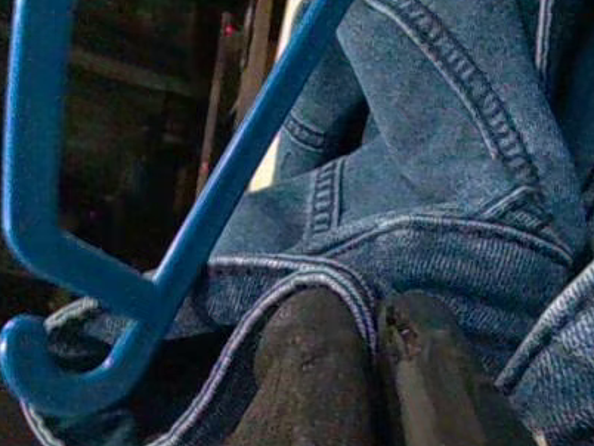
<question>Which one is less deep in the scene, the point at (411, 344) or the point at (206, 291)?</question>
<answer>The nearer to the camera, of the point at (411, 344) and the point at (206, 291), is the point at (411, 344).</answer>
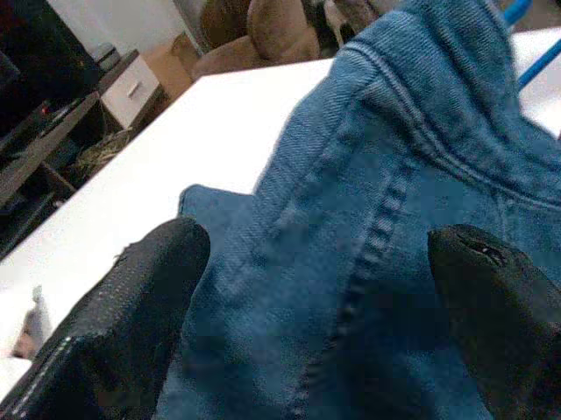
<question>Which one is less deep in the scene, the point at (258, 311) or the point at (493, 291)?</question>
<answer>The nearer to the camera, of the point at (258, 311) and the point at (493, 291), is the point at (493, 291).</answer>
